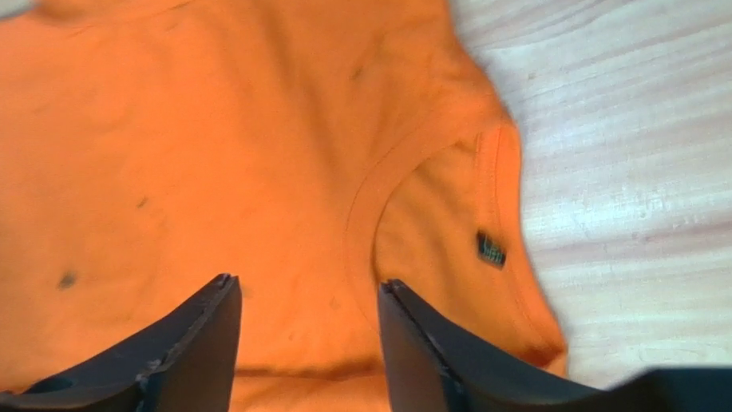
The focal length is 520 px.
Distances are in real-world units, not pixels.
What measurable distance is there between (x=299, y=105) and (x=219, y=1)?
69mm

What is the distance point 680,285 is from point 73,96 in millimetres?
367

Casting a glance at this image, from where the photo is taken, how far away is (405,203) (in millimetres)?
296

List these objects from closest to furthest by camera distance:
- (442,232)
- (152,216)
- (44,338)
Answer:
1. (442,232)
2. (152,216)
3. (44,338)

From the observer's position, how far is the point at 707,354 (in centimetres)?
30.6

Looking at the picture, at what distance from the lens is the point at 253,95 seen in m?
0.286

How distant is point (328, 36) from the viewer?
26.7 cm

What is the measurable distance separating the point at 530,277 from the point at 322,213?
124 millimetres

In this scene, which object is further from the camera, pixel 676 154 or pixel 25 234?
pixel 25 234

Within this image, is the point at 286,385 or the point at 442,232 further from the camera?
the point at 286,385

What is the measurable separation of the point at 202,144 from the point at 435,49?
5.68 inches

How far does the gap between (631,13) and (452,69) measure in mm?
79

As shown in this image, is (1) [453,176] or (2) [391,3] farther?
(1) [453,176]

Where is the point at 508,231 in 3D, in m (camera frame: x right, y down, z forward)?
(0.078, 0.015, 0.293)

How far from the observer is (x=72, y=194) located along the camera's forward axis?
335 mm

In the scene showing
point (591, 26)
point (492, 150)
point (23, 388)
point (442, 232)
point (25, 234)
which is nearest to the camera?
point (591, 26)

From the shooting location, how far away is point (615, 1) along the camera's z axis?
9.60 inches

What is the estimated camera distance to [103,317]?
14.86 inches

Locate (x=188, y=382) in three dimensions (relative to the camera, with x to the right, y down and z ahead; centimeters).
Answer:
(-3.1, 3.1, 8.6)

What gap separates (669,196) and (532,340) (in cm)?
10.8

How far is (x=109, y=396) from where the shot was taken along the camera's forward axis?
0.199 ft

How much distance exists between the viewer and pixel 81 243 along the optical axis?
351mm

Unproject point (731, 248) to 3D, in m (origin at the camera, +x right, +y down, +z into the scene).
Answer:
(0.184, 0.022, 0.280)
